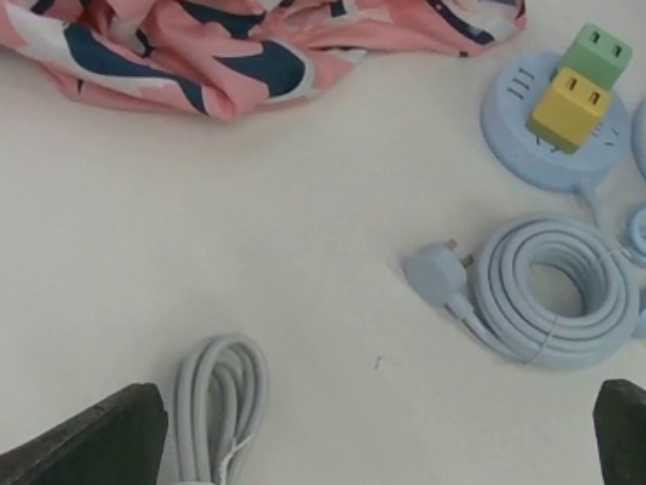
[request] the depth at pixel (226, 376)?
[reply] I'd say 41.1 centimetres.
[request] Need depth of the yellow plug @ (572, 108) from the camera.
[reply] Somewhere near 49.3 centimetres.
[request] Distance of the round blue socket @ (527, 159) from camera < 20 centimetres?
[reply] no
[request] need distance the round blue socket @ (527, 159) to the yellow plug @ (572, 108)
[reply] ~4.8 centimetres
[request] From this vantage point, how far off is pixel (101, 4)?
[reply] I'd say 47.9 centimetres.
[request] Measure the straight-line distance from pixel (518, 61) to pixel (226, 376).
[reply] Approximately 32.2 centimetres.
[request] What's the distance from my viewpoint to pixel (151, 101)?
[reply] Roughly 49.7 centimetres.
